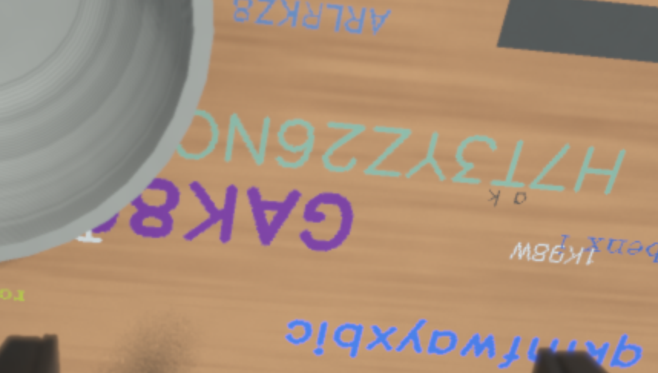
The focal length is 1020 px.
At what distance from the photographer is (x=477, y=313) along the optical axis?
0.739 feet

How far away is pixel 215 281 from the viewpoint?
212 mm

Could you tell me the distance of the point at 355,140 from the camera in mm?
200

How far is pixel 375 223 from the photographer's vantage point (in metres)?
0.210

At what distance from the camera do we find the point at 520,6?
19.0cm

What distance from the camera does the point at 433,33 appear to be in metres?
0.191

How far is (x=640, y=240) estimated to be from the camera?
0.220 m

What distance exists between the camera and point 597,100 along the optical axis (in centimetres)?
20.2
